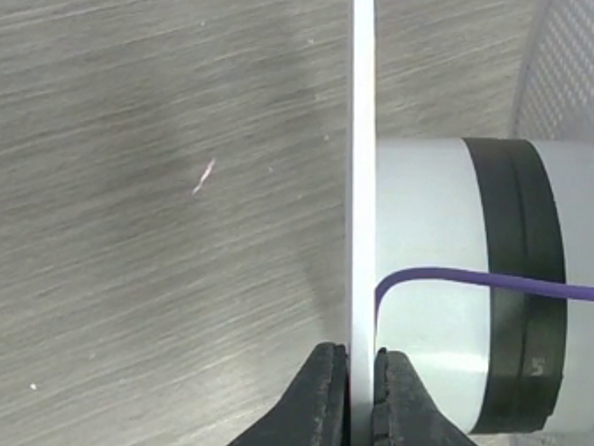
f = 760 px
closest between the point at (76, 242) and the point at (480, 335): the point at (480, 335)
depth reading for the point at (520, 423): 0.178 meters
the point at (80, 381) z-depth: 0.462 meters
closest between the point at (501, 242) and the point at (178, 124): the point at (501, 242)
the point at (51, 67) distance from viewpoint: 0.469 meters
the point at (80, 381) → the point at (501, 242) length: 0.353 meters
